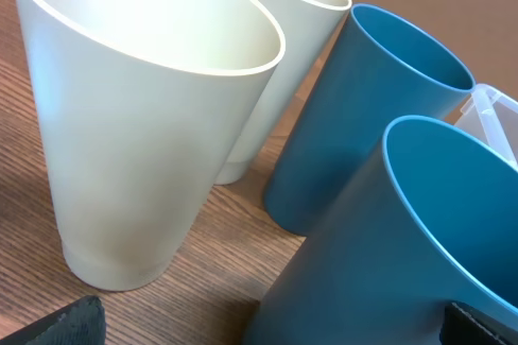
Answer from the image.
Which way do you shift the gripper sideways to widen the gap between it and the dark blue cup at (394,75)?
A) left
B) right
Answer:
A
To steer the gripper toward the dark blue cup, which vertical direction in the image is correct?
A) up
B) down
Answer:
A
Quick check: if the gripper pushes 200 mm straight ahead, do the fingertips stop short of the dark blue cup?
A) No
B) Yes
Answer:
A
